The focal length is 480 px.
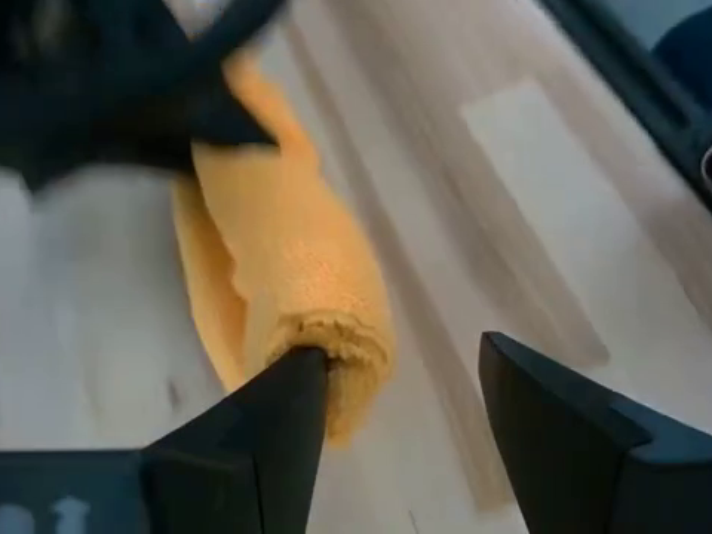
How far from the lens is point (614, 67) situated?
19.0cm

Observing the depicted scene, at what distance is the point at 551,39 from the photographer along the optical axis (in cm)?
20.2

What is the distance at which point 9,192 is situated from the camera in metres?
0.231

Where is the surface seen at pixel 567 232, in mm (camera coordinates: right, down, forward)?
(75, -12, 169)

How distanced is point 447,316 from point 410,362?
2.1 centimetres

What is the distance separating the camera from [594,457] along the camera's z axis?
0.062m

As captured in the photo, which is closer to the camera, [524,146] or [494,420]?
[494,420]

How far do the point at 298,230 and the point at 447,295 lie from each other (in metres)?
0.068

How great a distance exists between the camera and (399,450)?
0.504 ft

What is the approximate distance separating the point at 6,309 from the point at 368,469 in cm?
17.1

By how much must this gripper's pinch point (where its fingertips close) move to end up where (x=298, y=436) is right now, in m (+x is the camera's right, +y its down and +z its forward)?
(-0.019, 0.006, -0.034)

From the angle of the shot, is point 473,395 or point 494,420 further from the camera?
point 473,395

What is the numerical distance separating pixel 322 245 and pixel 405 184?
0.258 feet

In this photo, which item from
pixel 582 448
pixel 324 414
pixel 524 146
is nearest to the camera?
pixel 582 448

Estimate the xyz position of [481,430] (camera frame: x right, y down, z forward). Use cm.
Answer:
(4.0, 5.2, 15.1)

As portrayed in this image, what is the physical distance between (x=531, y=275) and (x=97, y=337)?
0.553ft

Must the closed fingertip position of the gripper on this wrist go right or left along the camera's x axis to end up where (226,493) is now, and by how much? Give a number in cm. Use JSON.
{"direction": "left", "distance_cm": 2.3}

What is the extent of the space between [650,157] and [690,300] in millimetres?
54

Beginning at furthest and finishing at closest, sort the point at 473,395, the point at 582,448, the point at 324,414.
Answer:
the point at 473,395, the point at 324,414, the point at 582,448

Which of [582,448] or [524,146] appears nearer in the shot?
[582,448]

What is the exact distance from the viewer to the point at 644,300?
6.14 inches

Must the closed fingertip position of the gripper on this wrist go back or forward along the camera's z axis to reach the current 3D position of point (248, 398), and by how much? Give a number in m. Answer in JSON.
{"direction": "back", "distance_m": 0.037}

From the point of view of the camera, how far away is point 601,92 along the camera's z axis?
188 millimetres

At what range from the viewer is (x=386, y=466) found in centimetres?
15.2

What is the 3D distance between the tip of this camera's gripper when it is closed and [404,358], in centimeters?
5.6

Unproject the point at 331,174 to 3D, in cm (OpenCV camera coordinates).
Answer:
(-1.0, -3.8, 19.8)

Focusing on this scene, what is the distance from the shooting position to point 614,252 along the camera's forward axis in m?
0.163
